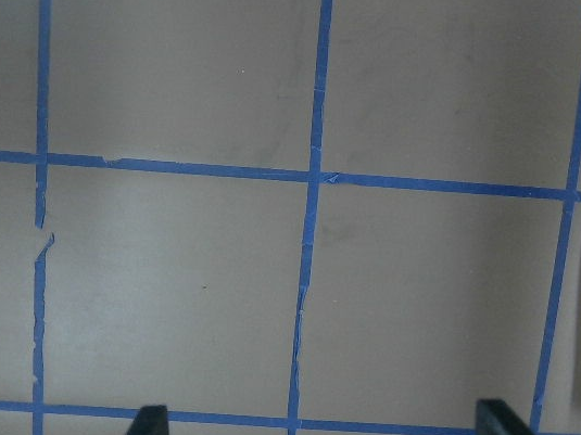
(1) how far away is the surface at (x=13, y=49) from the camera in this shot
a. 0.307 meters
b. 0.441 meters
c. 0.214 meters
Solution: b. 0.441 meters
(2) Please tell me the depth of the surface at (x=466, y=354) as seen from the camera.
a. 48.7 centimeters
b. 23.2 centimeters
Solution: a. 48.7 centimeters
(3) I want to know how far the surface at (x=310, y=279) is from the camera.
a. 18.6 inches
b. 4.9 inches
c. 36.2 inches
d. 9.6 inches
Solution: a. 18.6 inches
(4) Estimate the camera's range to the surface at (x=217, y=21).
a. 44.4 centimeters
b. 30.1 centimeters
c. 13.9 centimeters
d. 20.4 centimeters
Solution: a. 44.4 centimeters
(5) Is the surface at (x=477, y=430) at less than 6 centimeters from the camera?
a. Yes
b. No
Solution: b. No
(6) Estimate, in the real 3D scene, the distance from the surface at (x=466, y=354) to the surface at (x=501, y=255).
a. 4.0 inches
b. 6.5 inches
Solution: a. 4.0 inches
